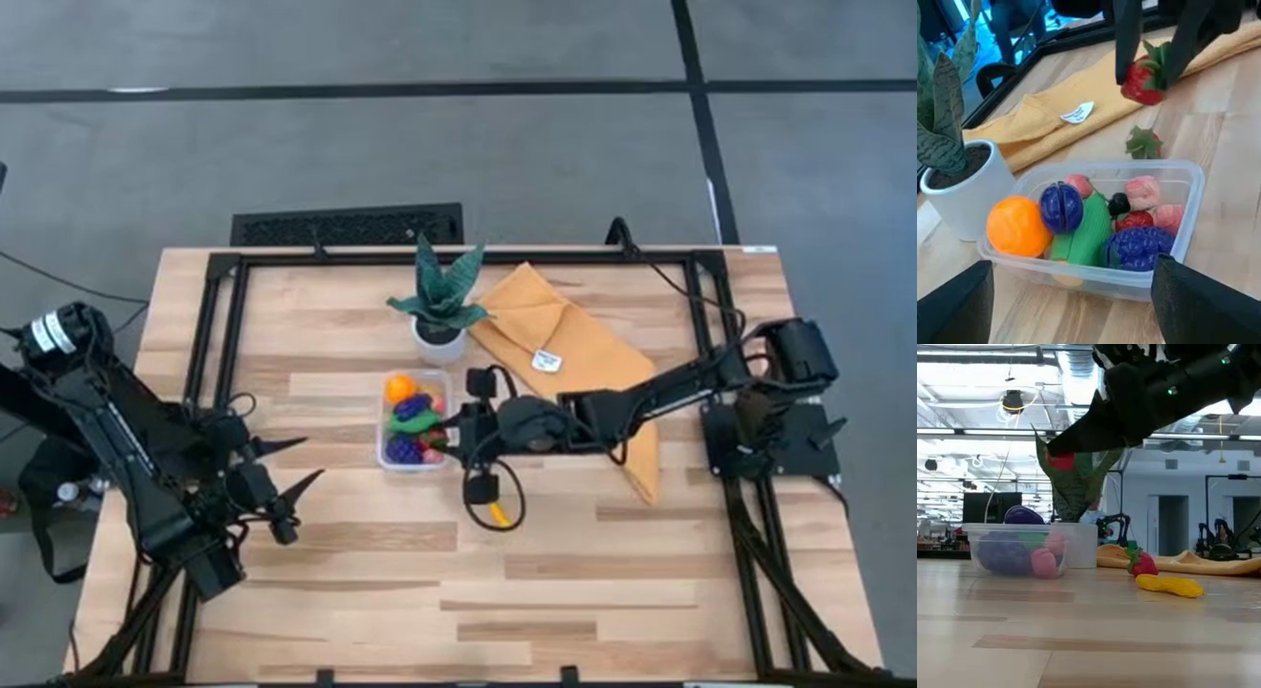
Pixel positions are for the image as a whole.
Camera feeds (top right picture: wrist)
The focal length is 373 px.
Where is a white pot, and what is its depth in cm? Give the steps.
Location: (965, 184)
Edge pixels: (939, 213), (1007, 167)
Size in the image = √((1007 − 939)² + (213 − 167)²) = 82 px
Physical size ≈ 8.7 cm
Depth = focal length × physical size / size in the image = 373 × 8.7 / 82 = 39.6 cm
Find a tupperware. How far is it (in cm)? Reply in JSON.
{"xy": [1178, 184], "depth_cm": 30.2}
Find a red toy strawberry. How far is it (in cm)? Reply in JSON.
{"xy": [1143, 82], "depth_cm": 22.9}
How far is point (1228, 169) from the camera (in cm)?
34.7
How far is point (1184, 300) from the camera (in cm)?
8.5
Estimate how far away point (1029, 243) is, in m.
0.299
